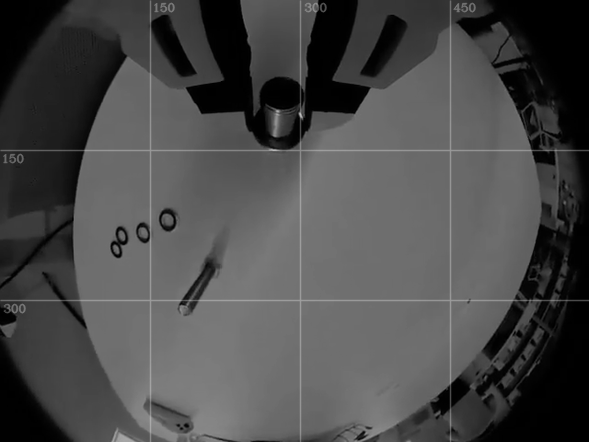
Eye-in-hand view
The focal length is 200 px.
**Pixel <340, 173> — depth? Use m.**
0.144 m.

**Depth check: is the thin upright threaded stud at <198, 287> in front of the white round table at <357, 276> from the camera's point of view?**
Yes.

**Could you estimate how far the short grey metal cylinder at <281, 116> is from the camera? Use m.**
0.080 m.

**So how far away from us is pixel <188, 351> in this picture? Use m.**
0.177 m.

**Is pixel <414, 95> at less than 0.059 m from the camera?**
No.

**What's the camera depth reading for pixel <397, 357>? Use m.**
0.198 m.

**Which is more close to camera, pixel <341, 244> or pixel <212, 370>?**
Pixel <341, 244>.

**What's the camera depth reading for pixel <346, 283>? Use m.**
0.163 m.

